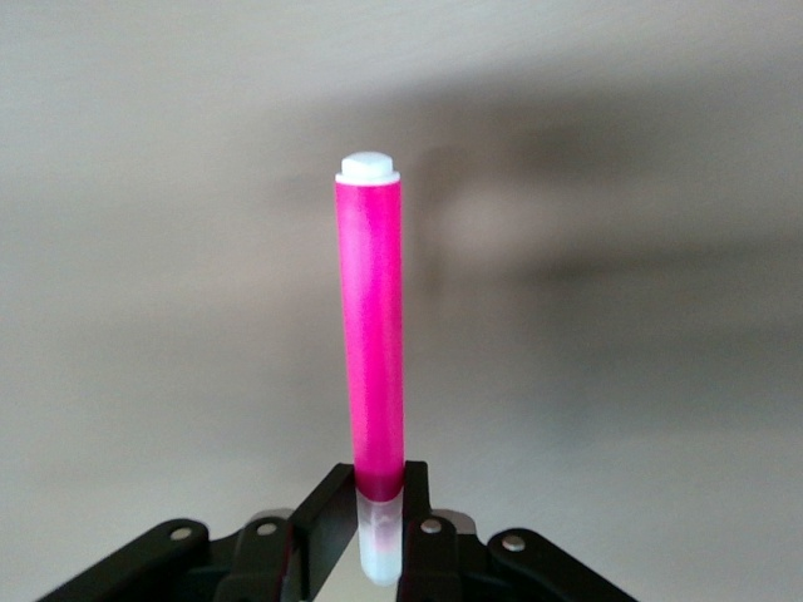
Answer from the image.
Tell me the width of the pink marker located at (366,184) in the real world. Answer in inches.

Probably around 0.6 in.

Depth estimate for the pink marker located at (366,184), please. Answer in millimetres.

I'd say 108 mm.

